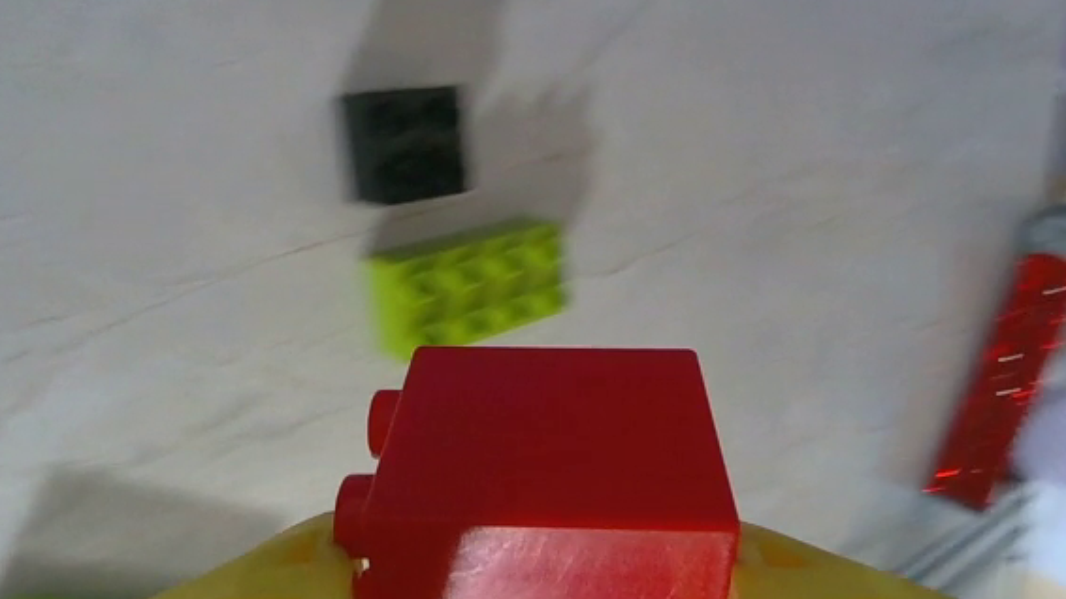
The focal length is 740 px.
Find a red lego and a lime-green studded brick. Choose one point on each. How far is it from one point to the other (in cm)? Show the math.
Red lego: pixel (543, 520), depth ≈ 7.4 cm
Lime-green studded brick: pixel (473, 285), depth ≈ 22.5 cm
Gap in the image plane ≈ 3.1 cm
Depth gap = 22.5 − 7.4 = 15.1 cm
Straight-line distance = √(gap in the image plane² + depth gap²) = √(3.1² + 15.1²) = 15.4 cm
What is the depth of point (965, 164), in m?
0.46
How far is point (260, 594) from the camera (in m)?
0.07
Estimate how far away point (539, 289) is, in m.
0.24
